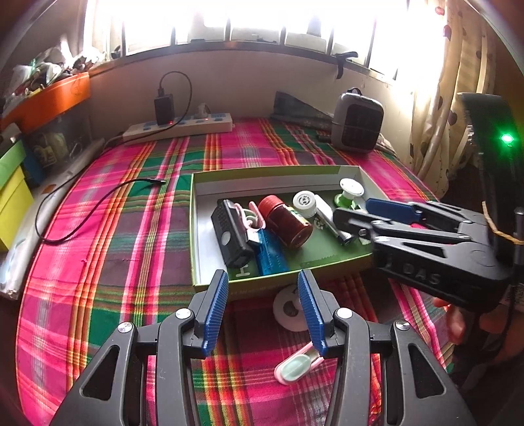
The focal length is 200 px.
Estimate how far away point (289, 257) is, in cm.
19.7
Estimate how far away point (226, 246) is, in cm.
17.7
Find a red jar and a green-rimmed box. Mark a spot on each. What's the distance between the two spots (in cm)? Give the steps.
Red jar: pixel (290, 226), depth ≈ 18.9 cm
Green-rimmed box: pixel (319, 249), depth ≈ 20.7 cm
Difference in the image plane ≈ 4.2 cm
Depth difference = 20.7 − 18.9 = 1.8 cm
Total distance = √(difference in the image plane² + depth difference²) = √(4.2² + 1.8²) = 4.6 cm
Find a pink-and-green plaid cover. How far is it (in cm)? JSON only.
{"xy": [124, 268], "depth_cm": 16.8}
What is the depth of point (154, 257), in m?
0.183
